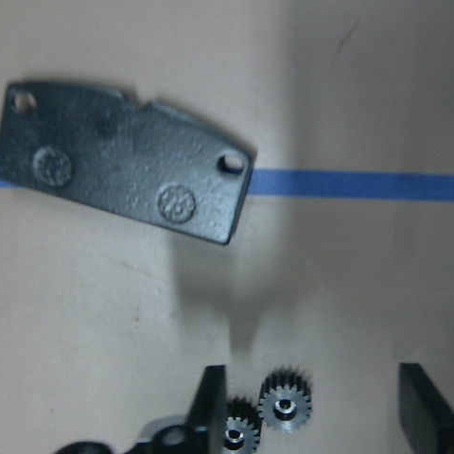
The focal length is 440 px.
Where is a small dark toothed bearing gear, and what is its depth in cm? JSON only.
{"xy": [285, 401], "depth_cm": 17.9}
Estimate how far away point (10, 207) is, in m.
0.169
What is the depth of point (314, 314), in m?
0.176
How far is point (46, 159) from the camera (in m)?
0.157
